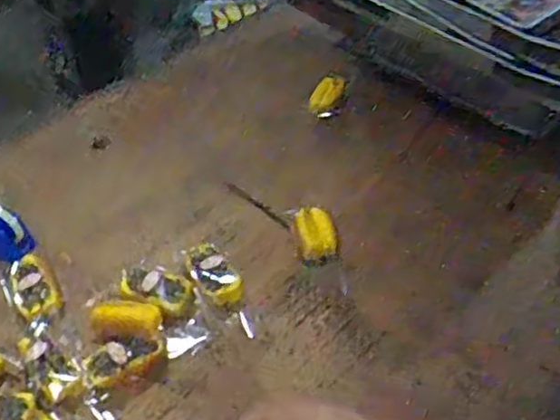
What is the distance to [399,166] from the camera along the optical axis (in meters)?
1.266

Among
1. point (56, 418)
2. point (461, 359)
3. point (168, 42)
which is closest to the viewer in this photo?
point (56, 418)

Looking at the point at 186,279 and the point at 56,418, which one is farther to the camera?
the point at 186,279

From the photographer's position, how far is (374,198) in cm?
129.0

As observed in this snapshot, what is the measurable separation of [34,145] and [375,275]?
72.1 cm

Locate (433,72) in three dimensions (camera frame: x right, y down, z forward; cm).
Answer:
(28.1, -25.1, 117.6)

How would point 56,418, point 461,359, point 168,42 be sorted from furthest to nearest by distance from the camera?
point 168,42, point 461,359, point 56,418

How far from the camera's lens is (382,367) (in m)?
1.028

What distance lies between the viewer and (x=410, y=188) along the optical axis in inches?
50.08

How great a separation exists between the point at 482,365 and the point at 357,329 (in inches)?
8.21

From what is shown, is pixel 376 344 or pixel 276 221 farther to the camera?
pixel 276 221

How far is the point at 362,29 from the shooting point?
1.162 metres

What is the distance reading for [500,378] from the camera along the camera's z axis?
102.3cm

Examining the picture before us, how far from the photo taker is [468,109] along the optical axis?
120.2 cm

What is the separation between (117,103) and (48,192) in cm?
22.9

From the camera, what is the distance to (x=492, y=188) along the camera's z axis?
4.065ft

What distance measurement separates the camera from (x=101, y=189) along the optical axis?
4.398 feet

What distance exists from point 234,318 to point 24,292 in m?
0.355

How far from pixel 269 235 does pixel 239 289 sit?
147 mm

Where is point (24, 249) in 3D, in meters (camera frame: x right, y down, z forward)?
(-0.466, 0.072, 1.178)

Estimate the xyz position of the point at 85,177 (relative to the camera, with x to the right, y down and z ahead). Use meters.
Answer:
(-0.394, -0.065, 1.310)

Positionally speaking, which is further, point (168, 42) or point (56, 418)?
point (168, 42)

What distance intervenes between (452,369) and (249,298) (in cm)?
35.3
